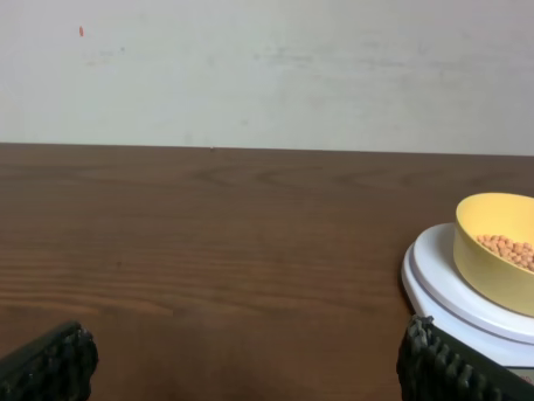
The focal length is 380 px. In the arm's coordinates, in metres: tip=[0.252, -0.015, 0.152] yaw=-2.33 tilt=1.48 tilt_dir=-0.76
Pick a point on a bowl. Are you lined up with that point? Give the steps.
Bowl: pixel (524, 218)
Spot straight below the gripper: below the image
Error right in the image ≈ 0.251 m
Error up in the image ≈ 0.225 m
Image right, in the arm's axes = (cos(yaw), sin(yaw)) = (cos(-2.33), sin(-2.33)) = (-0.688, -0.725)
Image up, in the arm's axes = (-sin(yaw), cos(yaw)) = (0.725, -0.688)
Move = error right × image right + error up × image up = 0.251 × (-0.688, -0.725) + 0.225 × (0.725, -0.688) = (-0.010, -0.337) m
Target = tip + move = (0.252, -0.015) + (-0.010, -0.337) = (0.242, -0.352) m
Distance to move = √((-0.010)² + (-0.337)²) = 0.337 m
Lined up (within 0.02 m)? 0.337 ≥ 0.02, so no
